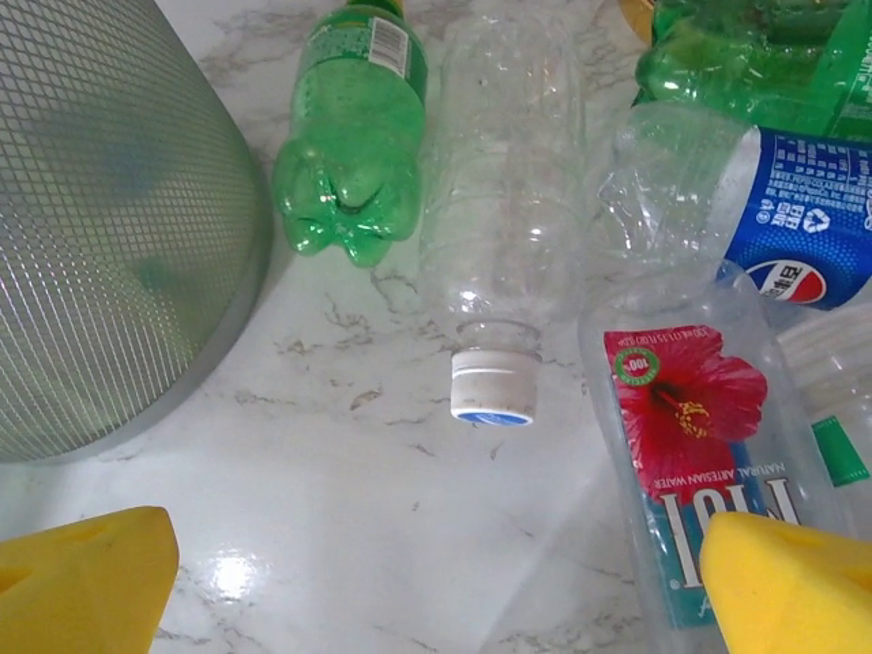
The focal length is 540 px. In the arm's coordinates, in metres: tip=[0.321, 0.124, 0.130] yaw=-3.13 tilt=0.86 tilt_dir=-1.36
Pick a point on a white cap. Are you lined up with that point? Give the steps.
White cap: pixel (493, 386)
Spot straight below the gripper: (509, 552)
Gap right in the picture ≈ 0.002 m
Gap up in the picture ≈ 0.050 m
Picture right, in the arm's axes = (cos(yaw), sin(yaw)) = (cos(-3.13), sin(-3.13)) = (-1.000, -0.012)
Picture up, in the arm's axes = (-sin(yaw), cos(yaw)) = (0.012, -1.000)
Move = gap right * picture right + gap up * picture up = 0.002 * (-1.000, -0.012) + 0.050 * (0.012, -1.000) = (-0.001, -0.050) m
Goal = tip + move = (0.321, 0.124) + (-0.001, -0.050) = (0.320, 0.074) m
Length of the move = sqrt((-0.001)^2 + (-0.050)^2) = 0.050 m
Lined up (within 0.02 m)? 0.050 >= 0.02, so no
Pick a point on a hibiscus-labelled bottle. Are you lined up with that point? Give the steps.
Hibiscus-labelled bottle: pixel (681, 450)
Spot straight below the gripper: (509, 552)
Gap right in the picture ≈ 0.055 m
Gap up in the picture ≈ 0.025 m
Picture right, in the arm's axes = (cos(yaw), sin(yaw)) = (cos(-3.13), sin(-3.13)) = (-1.000, -0.012)
Picture up, in the arm's axes = (-sin(yaw), cos(yaw)) = (0.012, -1.000)
Move = gap right * picture right + gap up * picture up = 0.055 * (-1.000, -0.012) + 0.025 * (0.012, -1.000) = (-0.055, -0.026) m
Goal = tip + move = (0.321, 0.124) + (-0.055, -0.026) = (0.266, 0.098) m
Length of the move = sqrt((-0.055)^2 + (-0.026)^2) = 0.061 m
Lined up (within 0.02 m)? 0.061 >= 0.02, so no
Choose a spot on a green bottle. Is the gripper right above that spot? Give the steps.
Green bottle: pixel (348, 130)
Spot straight below the gripper: (509, 552)
Gap right in the picture ≈ -0.050 m
Gap up in the picture ≈ 0.155 m
Picture right, in the arm's axes = (cos(yaw), sin(yaw)) = (cos(-3.13), sin(-3.13)) = (-1.000, -0.012)
Picture up, in the arm's axes = (-sin(yaw), cos(yaw)) = (0.012, -1.000)
Move = gap right * picture right + gap up * picture up = -0.050 * (-1.000, -0.012) + 0.155 * (0.012, -1.000) = (0.052, -0.154) m
Goal = tip + move = (0.321, 0.124) + (0.052, -0.154) = (0.373, -0.030) m
Length of the move = sqrt(0.052^2 + (-0.154)^2) = 0.163 m
Lined up (within 0.02 m)? 0.163 >= 0.02, so no
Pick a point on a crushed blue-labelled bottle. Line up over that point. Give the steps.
Crushed blue-labelled bottle: pixel (770, 205)
Spot straight below the gripper: (509, 552)
Gap right in the picture ≈ 0.092 m
Gap up in the picture ≈ 0.099 m
Picture right, in the arm's axes = (cos(yaw), sin(yaw)) = (cos(-3.13), sin(-3.13)) = (-1.000, -0.012)
Picture up, in the arm's axes = (-sin(yaw), cos(yaw)) = (0.012, -1.000)
Move = gap right * picture right + gap up * picture up = 0.092 * (-1.000, -0.012) + 0.099 * (0.012, -1.000) = (-0.091, -0.100) m
Goal = tip + move = (0.321, 0.124) + (-0.091, -0.100) = (0.230, 0.024) m
Length of the move = sqrt((-0.091)^2 + (-0.100)^2) = 0.135 m
Lined up to begin with (within 0.02 m)? 0.135 >= 0.02, so no
